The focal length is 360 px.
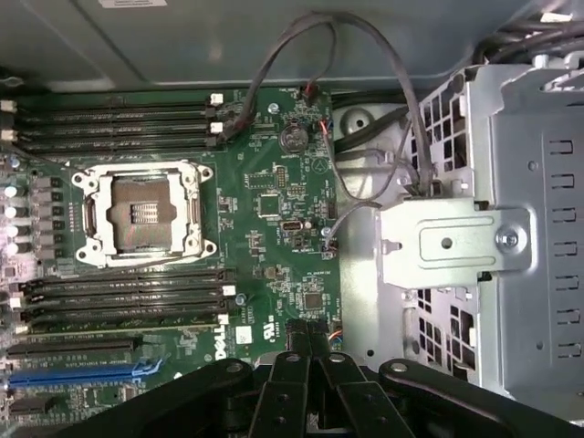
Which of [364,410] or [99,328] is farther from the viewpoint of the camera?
[99,328]

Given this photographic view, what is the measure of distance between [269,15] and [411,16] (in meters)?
0.077

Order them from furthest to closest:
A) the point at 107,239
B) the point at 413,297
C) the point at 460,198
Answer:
the point at 413,297
the point at 107,239
the point at 460,198

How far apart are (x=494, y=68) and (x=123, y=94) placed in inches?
9.79

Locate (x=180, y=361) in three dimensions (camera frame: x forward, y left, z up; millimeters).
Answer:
(270, 84, -105)

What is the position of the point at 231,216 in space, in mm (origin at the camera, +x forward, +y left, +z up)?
(272, 45, 5)

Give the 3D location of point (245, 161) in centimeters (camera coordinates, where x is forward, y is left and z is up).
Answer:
(27.2, 3.4, 4.7)

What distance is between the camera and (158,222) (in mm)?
266

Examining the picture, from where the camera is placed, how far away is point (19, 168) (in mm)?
261

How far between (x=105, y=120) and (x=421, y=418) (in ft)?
0.894

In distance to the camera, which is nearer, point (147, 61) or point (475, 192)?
point (475, 192)

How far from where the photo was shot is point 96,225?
0.863 feet

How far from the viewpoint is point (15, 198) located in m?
0.262

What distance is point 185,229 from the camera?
26.5 cm

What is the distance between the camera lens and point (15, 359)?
0.869 ft

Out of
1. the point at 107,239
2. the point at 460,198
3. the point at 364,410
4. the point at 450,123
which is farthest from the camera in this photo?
the point at 107,239

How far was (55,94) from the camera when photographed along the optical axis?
0.870 feet

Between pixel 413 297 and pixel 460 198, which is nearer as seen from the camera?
pixel 460 198

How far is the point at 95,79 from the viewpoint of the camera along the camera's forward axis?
255mm

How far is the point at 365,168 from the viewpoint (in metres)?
0.294

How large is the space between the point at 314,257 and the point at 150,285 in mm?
125

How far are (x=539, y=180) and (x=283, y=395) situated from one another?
198 millimetres

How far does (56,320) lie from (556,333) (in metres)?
0.332
